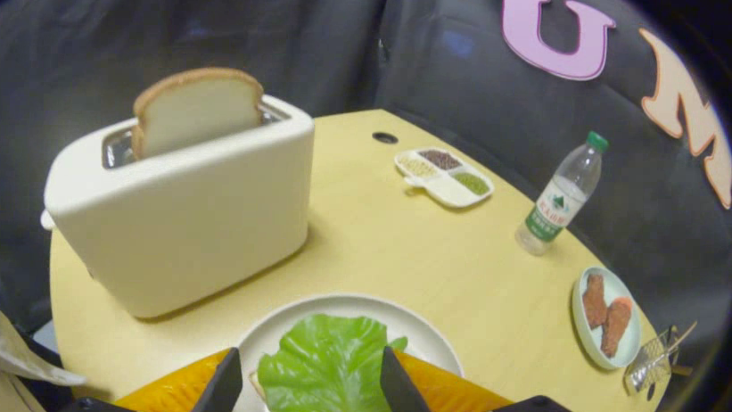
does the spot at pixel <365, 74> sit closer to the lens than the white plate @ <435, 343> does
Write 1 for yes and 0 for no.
0
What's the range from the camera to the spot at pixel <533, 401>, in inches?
2.6 in
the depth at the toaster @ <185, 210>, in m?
0.172 m
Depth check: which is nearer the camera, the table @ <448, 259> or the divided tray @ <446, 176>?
the table
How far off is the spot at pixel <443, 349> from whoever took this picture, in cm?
22.6 cm
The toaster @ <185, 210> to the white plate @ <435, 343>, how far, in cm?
24.2 cm
